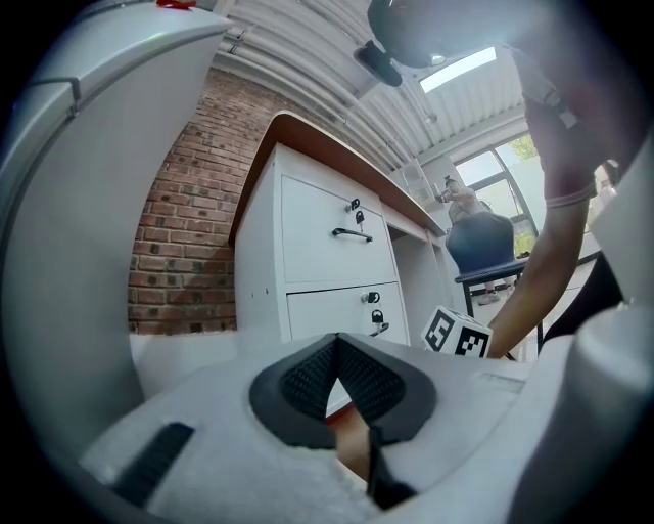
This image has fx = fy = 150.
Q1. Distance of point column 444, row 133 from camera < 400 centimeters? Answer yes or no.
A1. yes

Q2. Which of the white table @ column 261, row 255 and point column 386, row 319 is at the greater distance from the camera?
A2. point column 386, row 319

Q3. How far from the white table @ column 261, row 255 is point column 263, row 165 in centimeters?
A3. 20.5 centimeters

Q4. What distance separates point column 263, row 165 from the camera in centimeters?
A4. 29.2 centimeters

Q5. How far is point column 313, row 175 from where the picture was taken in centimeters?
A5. 28.1 centimeters

